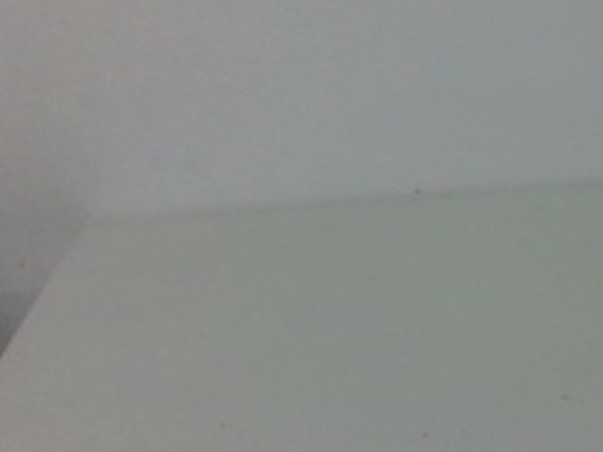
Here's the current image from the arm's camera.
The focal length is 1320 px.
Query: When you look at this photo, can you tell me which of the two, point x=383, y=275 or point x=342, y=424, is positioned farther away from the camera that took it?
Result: point x=383, y=275
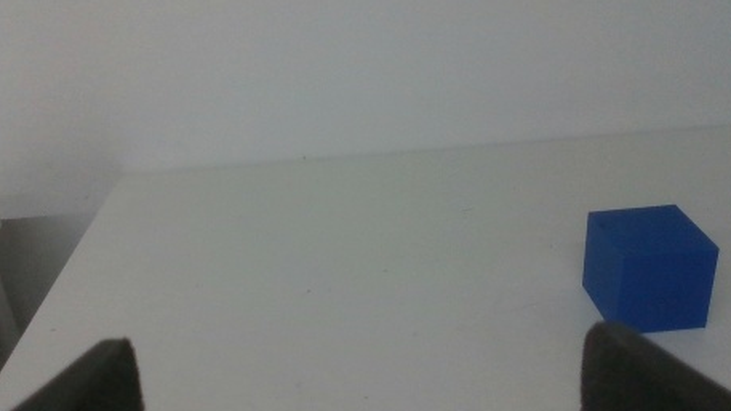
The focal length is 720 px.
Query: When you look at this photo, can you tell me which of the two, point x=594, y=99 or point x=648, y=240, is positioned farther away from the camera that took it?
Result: point x=594, y=99
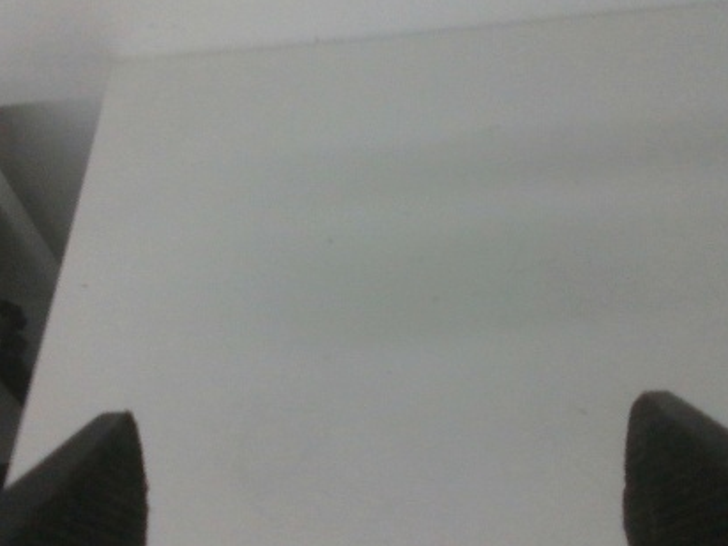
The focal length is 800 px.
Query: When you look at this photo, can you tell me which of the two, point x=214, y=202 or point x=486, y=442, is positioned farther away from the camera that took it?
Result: point x=214, y=202
